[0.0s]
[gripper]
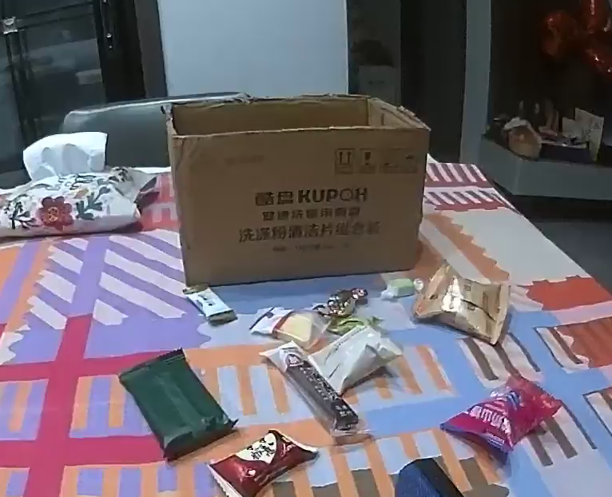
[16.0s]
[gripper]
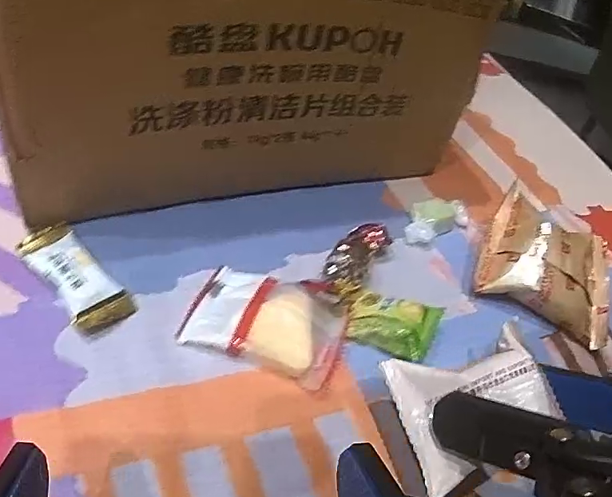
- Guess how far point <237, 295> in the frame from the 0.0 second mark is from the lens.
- The depth is 454 millimeters.
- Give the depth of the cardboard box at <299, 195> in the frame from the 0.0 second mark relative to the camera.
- Approximately 438 millimeters.
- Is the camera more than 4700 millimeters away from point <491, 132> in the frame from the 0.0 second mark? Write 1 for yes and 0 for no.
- 0
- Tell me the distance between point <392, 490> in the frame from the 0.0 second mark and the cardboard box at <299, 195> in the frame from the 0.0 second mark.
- About 260 millimeters apart.
